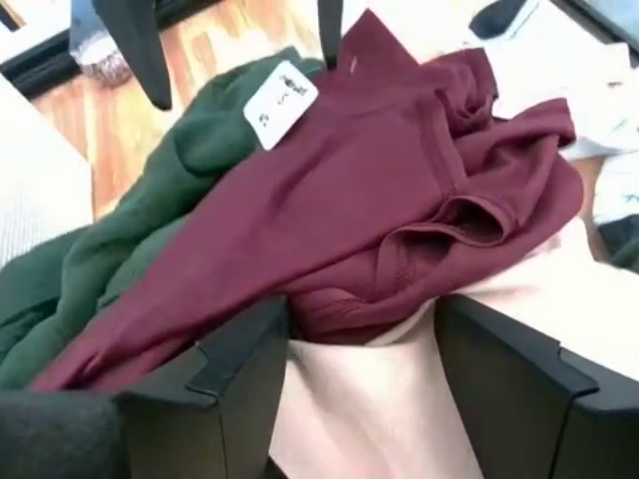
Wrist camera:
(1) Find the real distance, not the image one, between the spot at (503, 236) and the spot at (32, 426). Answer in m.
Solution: 0.117 m
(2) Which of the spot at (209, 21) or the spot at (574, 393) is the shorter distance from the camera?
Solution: The spot at (574, 393)
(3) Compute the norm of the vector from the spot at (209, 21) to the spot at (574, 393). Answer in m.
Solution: 0.561 m
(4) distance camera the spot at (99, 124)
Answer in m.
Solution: 0.475 m
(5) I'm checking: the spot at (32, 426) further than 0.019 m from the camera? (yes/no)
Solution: Yes
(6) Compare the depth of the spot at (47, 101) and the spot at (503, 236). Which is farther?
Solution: The spot at (47, 101)
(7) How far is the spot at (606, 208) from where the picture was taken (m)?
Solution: 0.260 m
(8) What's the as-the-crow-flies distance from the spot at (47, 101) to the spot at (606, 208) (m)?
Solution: 0.595 m
